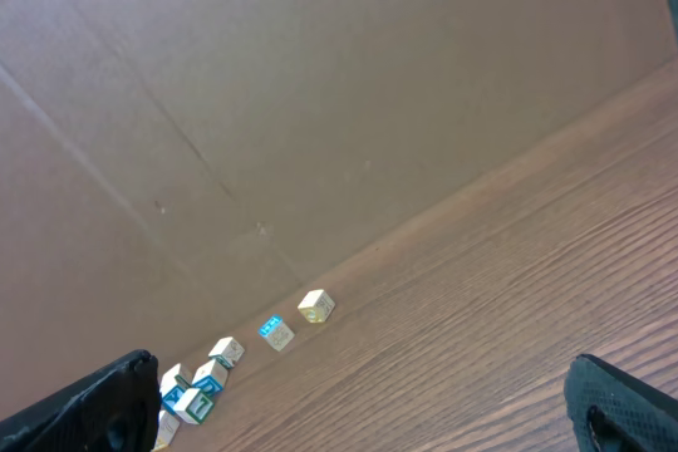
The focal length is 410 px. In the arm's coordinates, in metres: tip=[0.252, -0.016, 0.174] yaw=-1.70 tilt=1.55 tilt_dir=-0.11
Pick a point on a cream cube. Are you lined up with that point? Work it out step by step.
Cream cube: at (318, 305)
Spot straight below the gripper: below the image
Error right in the image ≈ -0.193 m
Error up in the image ≈ 0.353 m
Image right, in the arm's axes = (cos(yaw), sin(yaw)) = (cos(-1.70), sin(-1.70)) = (-0.129, -0.992)
Image up, in the arm's axes = (-sin(yaw), cos(yaw)) = (0.992, -0.129)
Move = error right × image right + error up × image up = -0.193 × (-0.129, -0.992) + 0.353 × (0.992, -0.129) = (0.375, 0.146) m
Target = tip + move = (0.252, -0.016) + (0.375, 0.146) = (0.627, 0.130) m
Length of the move = √(0.375² + 0.146²) = 0.402 m
Lined up (within 0.02 m)? 0.402 ≥ 0.02, so no
